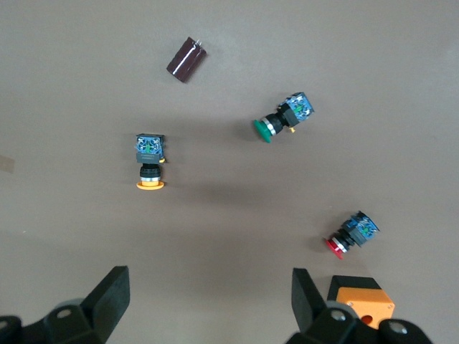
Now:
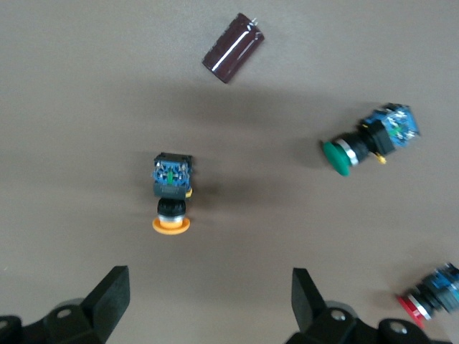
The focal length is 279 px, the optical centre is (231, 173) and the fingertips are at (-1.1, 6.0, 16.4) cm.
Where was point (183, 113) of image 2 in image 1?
[156, 105]
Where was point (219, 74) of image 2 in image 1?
[178, 77]
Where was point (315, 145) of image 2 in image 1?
[249, 124]
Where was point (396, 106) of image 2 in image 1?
[298, 93]
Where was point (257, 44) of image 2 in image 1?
[201, 56]
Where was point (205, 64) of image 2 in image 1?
[168, 70]
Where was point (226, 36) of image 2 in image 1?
[180, 52]
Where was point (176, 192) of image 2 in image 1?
[152, 158]
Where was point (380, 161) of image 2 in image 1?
[291, 131]
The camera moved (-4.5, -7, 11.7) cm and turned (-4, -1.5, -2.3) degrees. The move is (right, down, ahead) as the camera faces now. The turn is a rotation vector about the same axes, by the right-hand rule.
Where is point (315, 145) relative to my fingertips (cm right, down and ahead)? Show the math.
Same point in image 1: (249, 124)
Lens distortion: small
With the camera's turn undone = (249, 124) rotated by (4, 1.5, 2.3) degrees = (259, 104)
Disparity in x = 259 - 315 = -56 px
Pixels from centre = 259 - 231 = 28 px
Depth = (focal length · move right - pixels from centre · move ahead) / disparity = (279 · (-4.5) - 28 · 11.7) / (-56) = (-1255.5 - 327.6) / (-56) = -1583.1 / (-56) = 28.3 cm
Right of the camera = (x - centre x) · depth / focal length = (315 - 231) · 28.3 / 279 = 8.5 cm
Down from the camera = (y - centre y) · depth / focal length = (145 - 173) · 28.3 / 279 = -2.8 cm
Offset = (right, down, depth) - fingertips = (8.5, -2.8, 28.3) - (-1.1, 6.0, 16.4) = (9.6, -8.8, 11.9) cm
Is that point where the fingertips would close? no
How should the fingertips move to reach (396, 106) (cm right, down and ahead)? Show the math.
Same point in image 1: (298, 93)
Lens distortion: small
With the camera's turn undone = (298, 93) rotated by (4, 1.5, 2.3) degrees = (311, 74)
Disparity in x = 311 - 396 = -85 px
Pixels from centre = 311 - 231 = 80 px
Depth = (focal length · move right - pixels from centre · move ahead) / disparity = (279 · (-4.5) - 80 · 11.7) / (-85) = (-1255.5 - 936) / (-85) = -2191.5 / (-85) = 25.8 cm
Right of the camera ≈ 15.5 cm
Down from the camera ≈ -6.3 cm
Offset = (right, down, depth) - fingertips = (15.5, -6.3, 25.8) - (-1.1, 6.0, 16.4) = (16.6, -12.3, 9.4) cm
Is that point where the fingertips would close? no
